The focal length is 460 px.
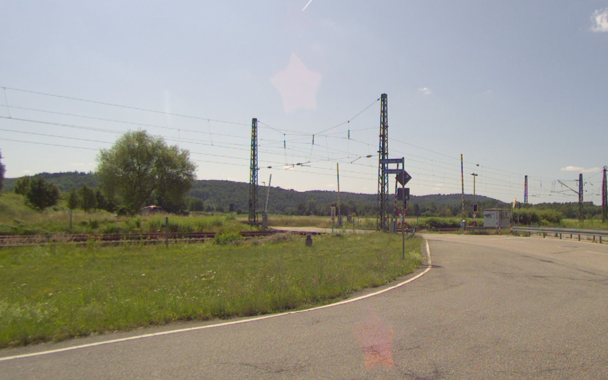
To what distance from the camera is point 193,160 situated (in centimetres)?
7051

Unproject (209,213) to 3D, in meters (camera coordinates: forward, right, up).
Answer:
(47.55, -9.41, -2.31)

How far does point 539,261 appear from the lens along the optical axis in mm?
14169

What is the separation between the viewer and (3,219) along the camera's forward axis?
117 feet

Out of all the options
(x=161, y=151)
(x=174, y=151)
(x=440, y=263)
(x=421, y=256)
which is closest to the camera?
(x=440, y=263)

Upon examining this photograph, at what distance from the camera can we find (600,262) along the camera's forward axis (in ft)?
44.7

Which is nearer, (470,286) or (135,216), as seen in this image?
(470,286)

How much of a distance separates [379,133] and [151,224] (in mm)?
20960

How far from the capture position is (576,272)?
1133 cm

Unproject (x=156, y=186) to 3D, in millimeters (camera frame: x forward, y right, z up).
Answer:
(65696, -20186, 426)

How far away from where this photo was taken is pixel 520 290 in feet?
27.8

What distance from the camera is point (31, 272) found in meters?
12.9

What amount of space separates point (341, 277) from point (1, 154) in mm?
50187

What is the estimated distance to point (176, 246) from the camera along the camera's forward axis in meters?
23.6

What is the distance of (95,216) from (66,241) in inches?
710

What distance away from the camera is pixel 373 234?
3053 centimetres

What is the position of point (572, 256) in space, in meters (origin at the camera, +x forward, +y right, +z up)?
(15.74, 9.82, -2.34)

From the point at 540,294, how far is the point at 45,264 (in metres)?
14.8

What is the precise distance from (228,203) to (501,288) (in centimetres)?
4305

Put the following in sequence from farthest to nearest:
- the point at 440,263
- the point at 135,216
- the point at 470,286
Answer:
the point at 135,216 → the point at 440,263 → the point at 470,286

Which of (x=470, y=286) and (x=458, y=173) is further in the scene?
(x=458, y=173)

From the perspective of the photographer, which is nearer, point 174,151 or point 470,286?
point 470,286

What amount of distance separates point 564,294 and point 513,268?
3.96m
